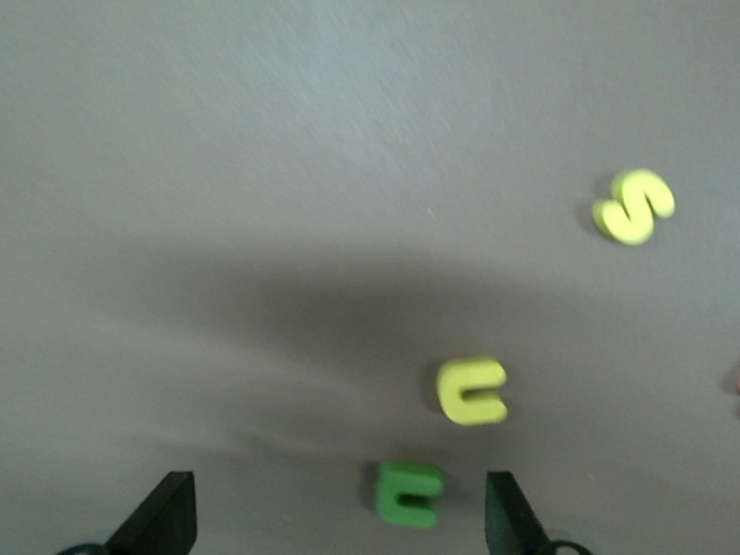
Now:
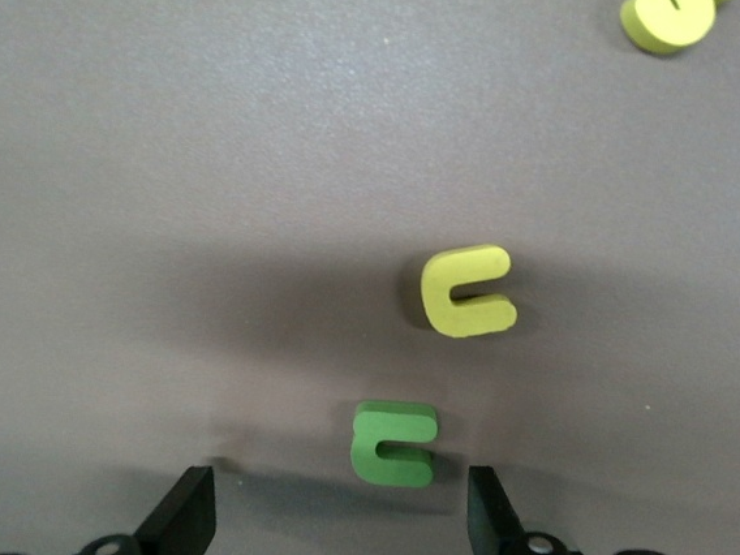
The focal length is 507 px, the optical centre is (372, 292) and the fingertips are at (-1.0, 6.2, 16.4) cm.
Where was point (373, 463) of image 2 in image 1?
[393, 509]
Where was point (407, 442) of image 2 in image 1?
[419, 495]
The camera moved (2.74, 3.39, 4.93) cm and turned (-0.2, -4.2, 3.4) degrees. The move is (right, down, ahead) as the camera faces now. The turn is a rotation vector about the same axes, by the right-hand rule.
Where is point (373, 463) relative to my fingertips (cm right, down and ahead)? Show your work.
Match in image 1: (393, 509)
Lens distortion: small
With the camera's turn undone = (393, 509) rotated by (0.2, 4.2, -3.4) degrees = (443, 506)
Parallax in x = 443 - 373 = 70 px
Pixels from centre = 443 - 372 = 71 px
Depth = (focal length * move right - pixels from centre * move ahead) / parallax = (507 * 2.74 - 71 * 4.93) / 70 = (1389.18 - 350.03) / 70 = 1039.15 / 70 = 14.8 cm
Right of the camera = (x - centre x) * depth / focal length = (373 - 372) * 14.8 / 507 = 0.0 cm
Down from the camera = (y - centre y) * depth / focal length = (463 - 292) * 14.8 / 507 = 5.0 cm
From the fingertips = (right, down, depth) - fingertips = (0.0, 5.0, 14.8) - (-1.0, 6.2, 16.4) = (1.0, -1.2, -1.6) cm
Between the fingers? maybe
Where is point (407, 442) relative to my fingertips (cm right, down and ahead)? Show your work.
Match in image 1: (419, 495)
Lens distortion: small
With the camera's turn undone = (419, 495) rotated by (0.2, 4.2, -3.4) degrees = (469, 491)
Parallax in x = 469 - 407 = 62 px
Pixels from centre = 469 - 372 = 97 px
Depth = (focal length * move right - pixels from centre * move ahead) / parallax = (507 * 2.74 - 97 * 4.93) / 62 = (1389.18 - 478.21) / 62 = 910.97 / 62 = 14.7 cm
Right of the camera = (x - centre x) * depth / focal length = (407 - 372) * 14.7 / 507 = 1.0 cm
Down from the camera = (y - centre y) * depth / focal length = (442 - 292) * 14.7 / 507 = 4.3 cm
From the fingertips = (right, down, depth) - fingertips = (1.0, 4.3, 14.7) - (-1.0, 6.2, 16.4) = (2.0, -1.9, -1.7) cm
Between the fingers? no
